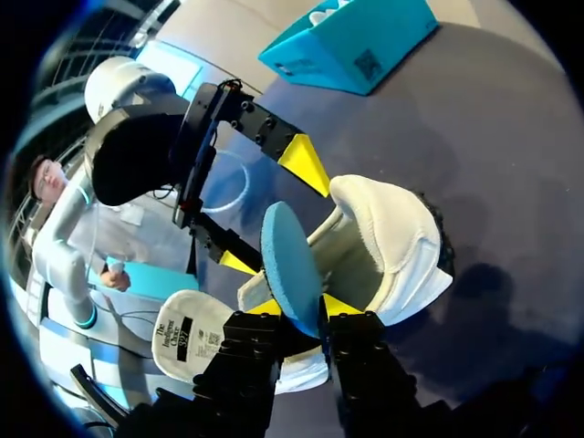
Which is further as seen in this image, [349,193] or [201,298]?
[201,298]

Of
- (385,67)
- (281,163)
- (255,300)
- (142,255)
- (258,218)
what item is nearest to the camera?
(281,163)

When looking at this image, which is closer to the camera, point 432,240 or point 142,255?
point 432,240

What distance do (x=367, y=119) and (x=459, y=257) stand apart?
8.43 inches

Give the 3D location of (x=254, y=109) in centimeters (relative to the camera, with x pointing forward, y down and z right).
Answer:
(9.7, -6.8, -3.0)

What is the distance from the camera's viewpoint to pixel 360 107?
24.9cm

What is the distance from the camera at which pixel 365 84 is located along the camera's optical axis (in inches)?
8.97

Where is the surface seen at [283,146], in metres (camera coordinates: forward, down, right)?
(0.098, -0.042, -0.012)

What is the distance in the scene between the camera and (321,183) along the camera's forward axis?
4.18 inches

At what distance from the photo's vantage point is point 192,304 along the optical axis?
0.11 meters

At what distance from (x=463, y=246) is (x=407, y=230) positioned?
10.4 centimetres

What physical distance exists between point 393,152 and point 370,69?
0.15m

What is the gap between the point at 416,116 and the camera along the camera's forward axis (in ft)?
0.59

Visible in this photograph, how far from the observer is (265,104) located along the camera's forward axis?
0.57 metres

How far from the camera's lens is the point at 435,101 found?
0.16 metres

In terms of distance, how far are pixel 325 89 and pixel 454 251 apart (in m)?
0.38

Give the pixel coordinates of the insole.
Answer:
(290, 260)

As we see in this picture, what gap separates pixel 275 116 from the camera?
0.10 m
